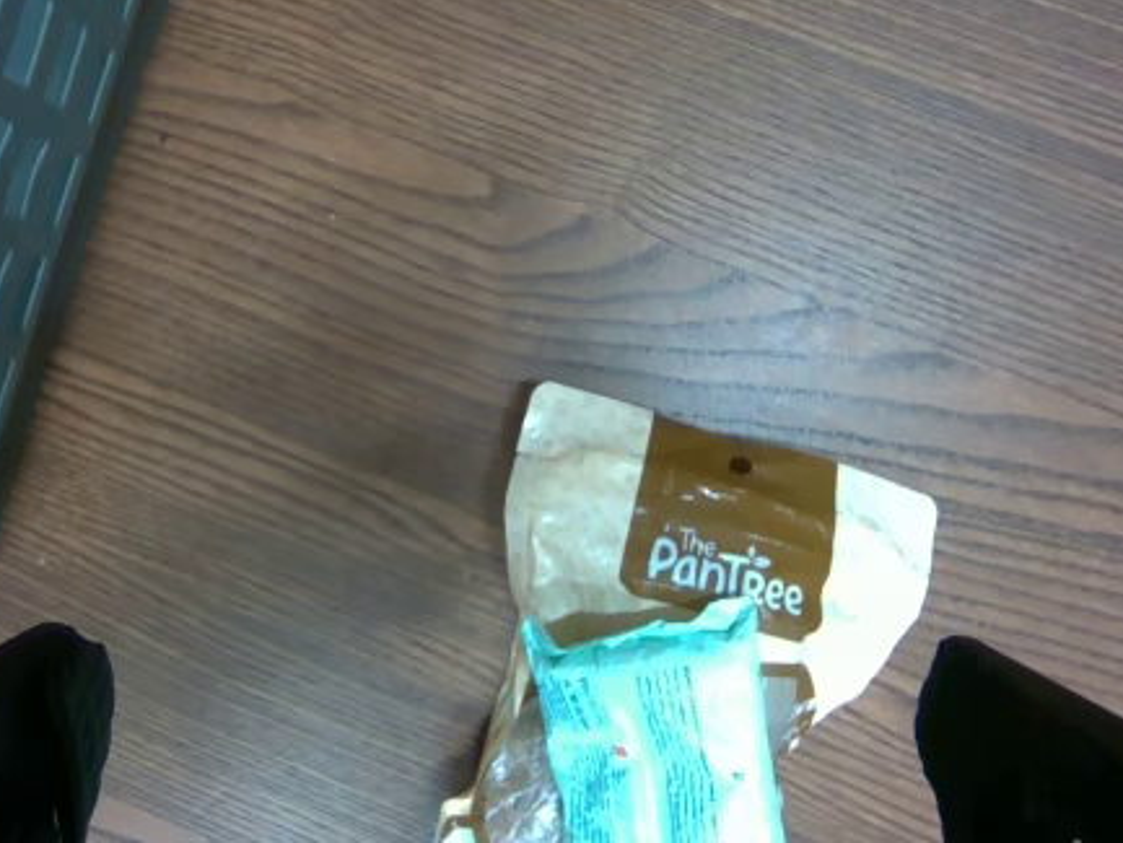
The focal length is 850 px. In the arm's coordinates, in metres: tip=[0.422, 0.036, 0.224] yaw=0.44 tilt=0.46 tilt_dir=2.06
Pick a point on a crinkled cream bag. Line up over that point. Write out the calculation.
Crinkled cream bag: pixel (670, 517)
Going straight down, the gripper lands at: (515, 474)
Gap right in the image ≈ 0.053 m
Gap up in the image ≈ -0.013 m
Image right, in the arm's axes = (cos(yaw), sin(yaw)) = (cos(0.44), sin(0.44)) = (0.905, 0.426)
Image up, in the arm's axes = (-sin(yaw), cos(yaw)) = (-0.426, 0.905)
Move = gap right × image right + gap up × image up = 0.053 × (0.905, 0.426) + (-0.013) × (-0.426, 0.905) = (0.054, 0.011) m
New position = tip + move = (0.422, 0.036) + (0.054, 0.011) = (0.476, 0.047) m
Length of the move = √(0.054² + 0.011²) = 0.055 m
Lined up before moving (within 0.02 m)? 0.055 ≥ 0.02, so no
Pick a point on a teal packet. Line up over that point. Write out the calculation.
Teal packet: pixel (652, 704)
Going straight down, the gripper lands at: (515, 474)
Gap right in the image ≈ 0.045 m
Gap up in the image ≈ -0.070 m
Image right, in the arm's axes = (cos(yaw), sin(yaw)) = (cos(0.44), sin(0.44)) = (0.905, 0.426)
Image up, in the arm's axes = (-sin(yaw), cos(yaw)) = (-0.426, 0.905)
Move = gap right × image right + gap up × image up = 0.045 × (0.905, 0.426) + (-0.070) × (-0.426, 0.905) = (0.071, -0.044) m
New position = tip + move = (0.422, 0.036) + (0.071, -0.044) = (0.493, -0.008) m
Length of the move = √(0.071² + (-0.044)²) = 0.084 m
Lined up before moving (within 0.02 m)? 0.084 ≥ 0.02, so no
